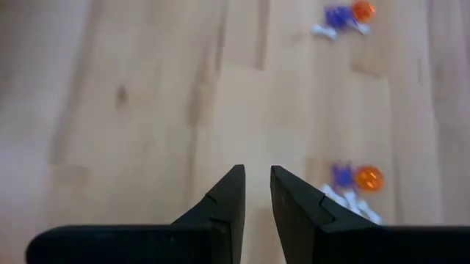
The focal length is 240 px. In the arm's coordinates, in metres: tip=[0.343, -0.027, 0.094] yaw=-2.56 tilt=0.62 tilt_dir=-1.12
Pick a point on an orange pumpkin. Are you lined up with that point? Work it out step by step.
Orange pumpkin: pixel (369, 176)
Spot straight below the gripper: (238, 186)
Error right in the image ≈ 0.119 m
Error up in the image ≈ 0.009 m
Image right, in the arm's axes = (cos(yaw), sin(yaw)) = (cos(-2.56), sin(-2.56)) = (-0.836, -0.549)
Image up, in the arm's axes = (-sin(yaw), cos(yaw)) = (0.549, -0.836)
Move = error right × image right + error up × image up = 0.119 × (-0.836, -0.549) + 0.009 × (0.549, -0.836) = (-0.095, -0.073) m
Goal = tip + move = (0.343, -0.027) + (-0.095, -0.073) = (0.248, -0.100) m
Distance to move = √((-0.095)² + (-0.073)²) = 0.120 m
Lined up (within 0.02 m)? 0.120 ≥ 0.02, so no
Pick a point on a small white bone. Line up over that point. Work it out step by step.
Small white bone: pixel (320, 30)
Spot straight below the gripper: (238, 186)
Error right in the image ≈ 0.084 m
Error up in the image ≈ 0.157 m
Image right, in the arm's axes = (cos(yaw), sin(yaw)) = (cos(-2.56), sin(-2.56)) = (-0.836, -0.549)
Image up, in the arm's axes = (-sin(yaw), cos(yaw)) = (0.549, -0.836)
Move = error right × image right + error up × image up = 0.084 × (-0.836, -0.549) + 0.157 × (0.549, -0.836) = (0.016, -0.177) m
Goal = tip + move = (0.343, -0.027) + (0.016, -0.177) = (0.359, -0.204) m
Distance to move = √(0.016² + (-0.177)²) = 0.178 m
Lined up already (within 0.02 m)? 0.178 ≥ 0.02, so no
